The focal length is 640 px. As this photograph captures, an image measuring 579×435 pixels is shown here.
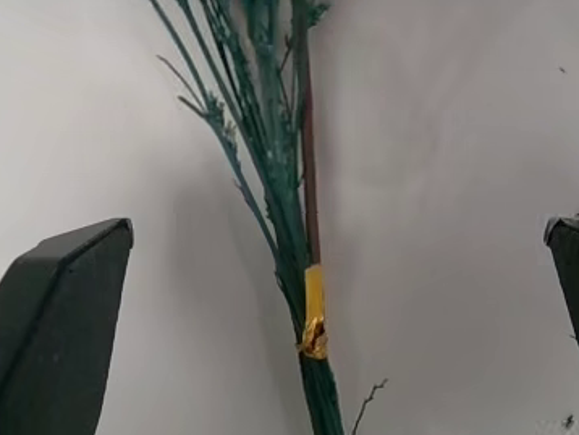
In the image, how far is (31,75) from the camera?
0.130 m

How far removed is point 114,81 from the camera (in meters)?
0.131

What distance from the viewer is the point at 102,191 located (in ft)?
0.423

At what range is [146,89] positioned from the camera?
13.1 cm

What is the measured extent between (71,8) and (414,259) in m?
0.089

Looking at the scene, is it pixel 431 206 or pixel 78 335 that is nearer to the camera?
pixel 78 335

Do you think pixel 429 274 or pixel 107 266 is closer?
pixel 107 266

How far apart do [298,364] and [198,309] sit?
0.076ft

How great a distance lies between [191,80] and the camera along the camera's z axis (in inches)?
5.18

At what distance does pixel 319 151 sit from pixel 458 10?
0.144ft

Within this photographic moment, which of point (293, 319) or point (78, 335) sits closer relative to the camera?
point (78, 335)

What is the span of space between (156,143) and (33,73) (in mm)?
30

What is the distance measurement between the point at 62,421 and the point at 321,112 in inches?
3.27

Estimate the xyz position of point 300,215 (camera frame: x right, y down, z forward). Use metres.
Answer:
(0.002, 0.000, 0.125)

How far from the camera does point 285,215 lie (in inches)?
4.84

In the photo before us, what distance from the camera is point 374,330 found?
133mm

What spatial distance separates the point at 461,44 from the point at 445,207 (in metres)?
0.036

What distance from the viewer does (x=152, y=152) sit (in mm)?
130

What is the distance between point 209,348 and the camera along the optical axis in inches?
5.02

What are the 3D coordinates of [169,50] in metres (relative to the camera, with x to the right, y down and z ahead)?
(-0.025, -0.035, 0.132)

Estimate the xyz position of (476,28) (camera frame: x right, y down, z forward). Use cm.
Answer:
(4.1, -4.1, 13.8)
